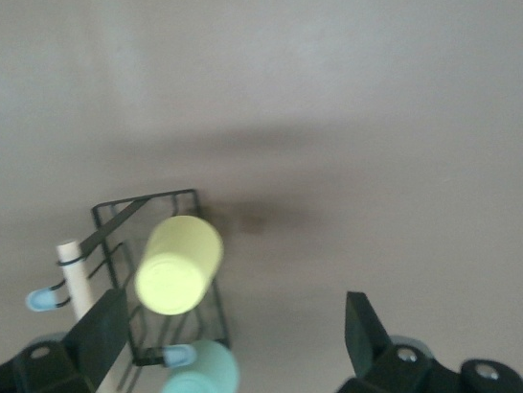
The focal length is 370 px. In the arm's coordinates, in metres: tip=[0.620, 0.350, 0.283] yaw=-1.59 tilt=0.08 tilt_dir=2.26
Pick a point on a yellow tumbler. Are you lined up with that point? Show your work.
Yellow tumbler: at (182, 256)
Spot straight below the gripper: (267, 174)
Offset right in the image ~ -0.064 m
Offset up in the image ~ -0.038 m
Image right, in the arm's axes = (cos(yaw), sin(yaw)) = (cos(-1.59), sin(-1.59)) = (-0.019, -1.000)
Image up, in the arm's axes = (-sin(yaw), cos(yaw)) = (1.000, -0.019)
Move = offset right * image right + offset up * image up = -0.064 * (-0.019, -1.000) + (-0.038) * (1.000, -0.019) = (-0.037, 0.065) m
Goal = tip + move = (0.620, 0.350) + (-0.037, 0.065) = (0.583, 0.415) m
Length of the move = sqrt((-0.037)**2 + 0.065**2) = 0.075 m
Lined up (within 0.02 m)? 0.075 >= 0.02, so no
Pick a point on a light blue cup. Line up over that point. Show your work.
Light blue cup: at (215, 371)
Spot straight below the gripper: (267, 174)
Offset right in the image ~ -0.052 m
Offset up in the image ~ -0.187 m
Image right, in the arm's axes = (cos(yaw), sin(yaw)) = (cos(-1.59), sin(-1.59)) = (-0.019, -1.000)
Image up, in the arm's axes = (-sin(yaw), cos(yaw)) = (1.000, -0.019)
Move = offset right * image right + offset up * image up = -0.052 * (-0.019, -1.000) + (-0.187) * (1.000, -0.019) = (-0.186, 0.056) m
Goal = tip + move = (0.620, 0.350) + (-0.186, 0.056) = (0.434, 0.406) m
Length of the move = sqrt((-0.186)**2 + 0.056**2) = 0.194 m
Lined up already (within 0.02 m)? 0.194 >= 0.02, so no
